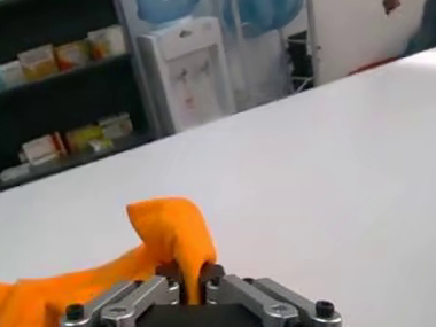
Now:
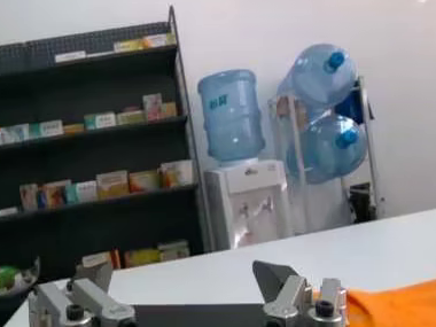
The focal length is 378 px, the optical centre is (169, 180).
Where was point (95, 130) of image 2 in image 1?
[4, 0]
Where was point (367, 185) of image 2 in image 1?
[304, 34]
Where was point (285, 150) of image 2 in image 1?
[220, 2]
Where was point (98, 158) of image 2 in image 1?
[15, 34]
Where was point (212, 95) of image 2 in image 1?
out of view
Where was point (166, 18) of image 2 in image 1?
out of view
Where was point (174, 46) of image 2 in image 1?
out of view
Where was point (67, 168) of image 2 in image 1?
out of view
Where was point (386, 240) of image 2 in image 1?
[311, 114]
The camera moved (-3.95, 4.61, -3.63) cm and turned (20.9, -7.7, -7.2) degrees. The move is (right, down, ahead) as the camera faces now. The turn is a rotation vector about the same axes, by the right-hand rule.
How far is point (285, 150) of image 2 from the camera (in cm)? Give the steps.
Same point in image 1: (220, 2)
Lens distortion: small
Corrected for the turn = (220, 2) rotated by (-20.9, 7.7, 7.2) degrees = (279, 159)
Parallax in y = 159 - 150 = 9 px, too small to triangulate
Depth by eye: about 184.9 cm
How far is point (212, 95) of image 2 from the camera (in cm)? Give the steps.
Same point in image 1: out of view, so can't triangulate
Depth by eye: about 166.6 cm
